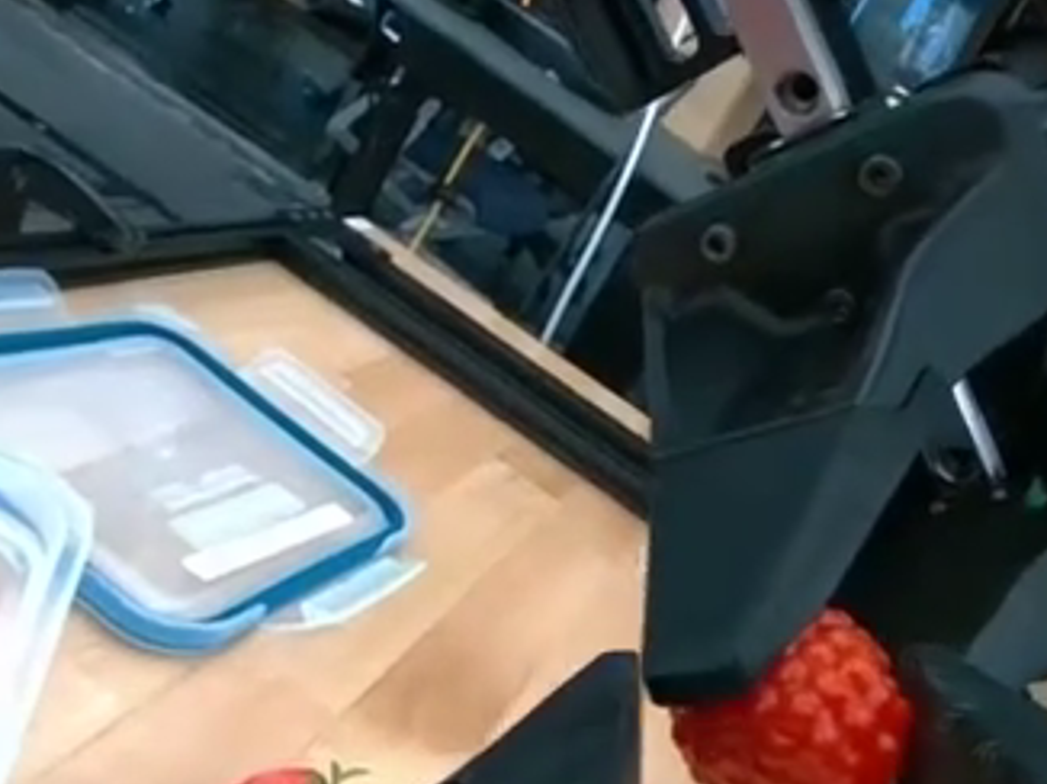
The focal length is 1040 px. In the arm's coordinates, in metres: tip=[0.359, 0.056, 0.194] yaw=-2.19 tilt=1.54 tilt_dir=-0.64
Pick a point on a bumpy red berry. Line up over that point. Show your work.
Bumpy red berry: pixel (791, 721)
Spot straight below the gripper: (744, 698)
Gap right in the picture ≈ 0.000 m
Gap up in the picture ≈ -0.011 m
Picture right, in the arm's axes = (cos(yaw), sin(yaw)) = (cos(-2.19), sin(-2.19)) = (-0.580, -0.814)
Picture up, in the arm's axes = (-sin(yaw), cos(yaw)) = (0.814, -0.580)
Move = gap right × picture right + gap up × picture up = 0.000 × (-0.580, -0.814) + (-0.011) × (0.814, -0.580) = (-0.009, 0.006) m
New position = tip + move = (0.359, 0.056) + (-0.009, 0.006) = (0.350, 0.062) m
Length of the move = √((-0.009)² + 0.006²) = 0.011 m
Lined up to begin with (within 0.02 m)? 0.011 < 0.02, so yes
